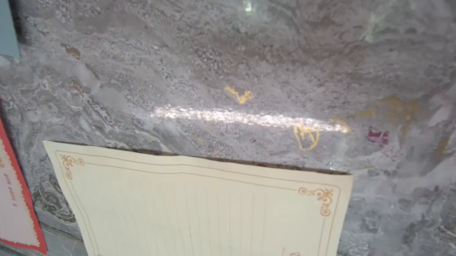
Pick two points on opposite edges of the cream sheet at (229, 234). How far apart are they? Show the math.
Actual span: about 20.9 cm
Edges: (76, 217), (337, 247)
Span in pixels = sqrt((337 - 76)^2 + (247 - 217)^2) = 263 px
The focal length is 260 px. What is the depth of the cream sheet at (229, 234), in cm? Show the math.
Distance from the camera = focal length * actual span / span in pixels = 260 * 20.9 / 263 = 20.7 cm
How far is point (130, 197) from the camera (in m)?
0.20
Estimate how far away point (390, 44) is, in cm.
11.4
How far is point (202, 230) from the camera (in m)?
0.20
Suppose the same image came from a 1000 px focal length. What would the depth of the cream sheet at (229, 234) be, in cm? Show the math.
Distance from the camera = focal length * actual span / span in pixels = 1000 * 20.9 / 263 = 79.5 cm
